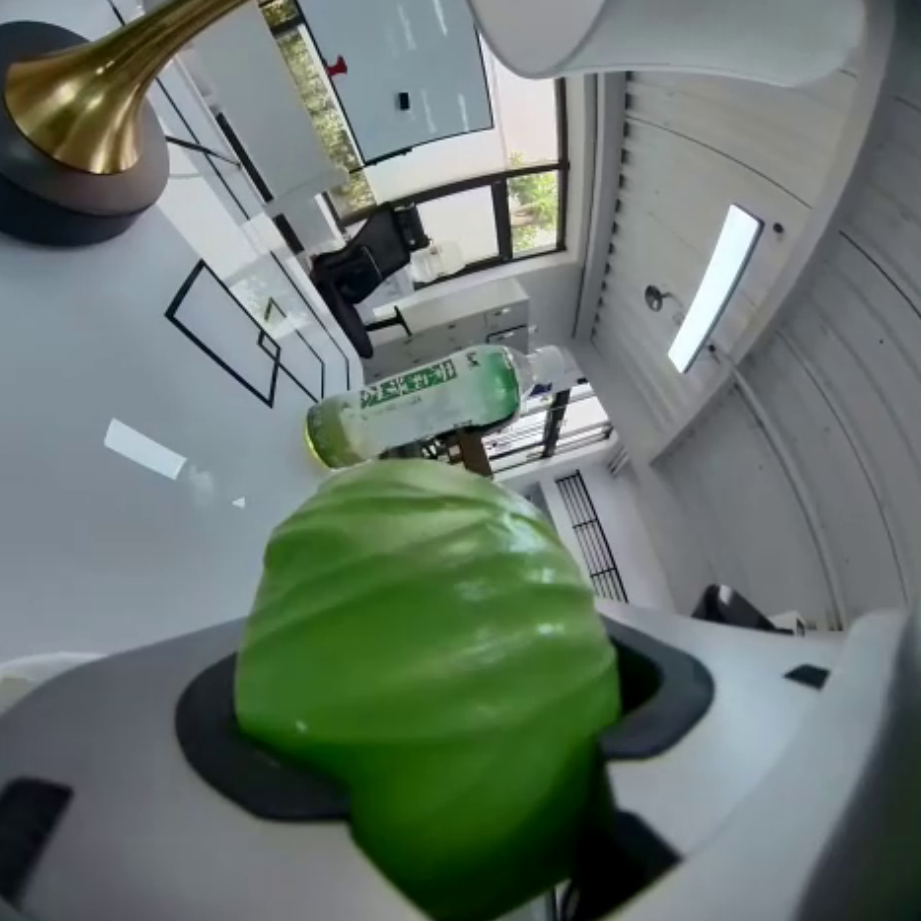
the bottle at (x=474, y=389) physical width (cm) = 5.7
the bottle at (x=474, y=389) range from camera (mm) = 221
